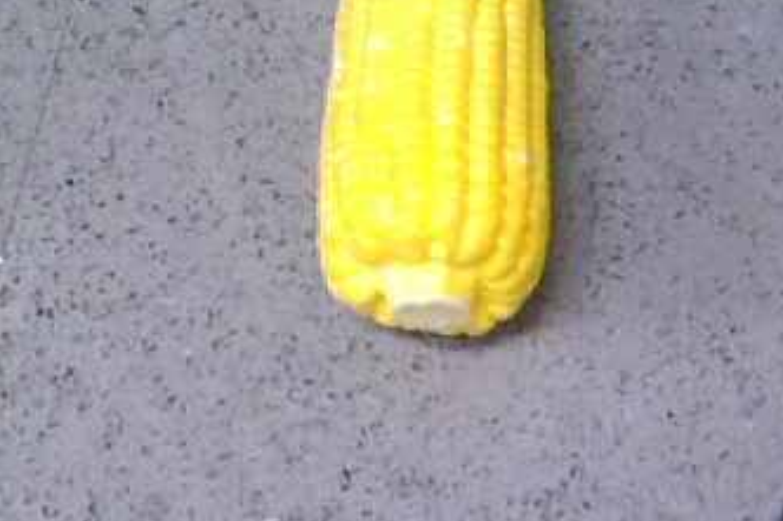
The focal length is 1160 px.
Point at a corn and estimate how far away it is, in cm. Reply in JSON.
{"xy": [435, 185], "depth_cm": 23.9}
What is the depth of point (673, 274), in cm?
27.9
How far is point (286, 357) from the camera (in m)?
0.269
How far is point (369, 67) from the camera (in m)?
0.257
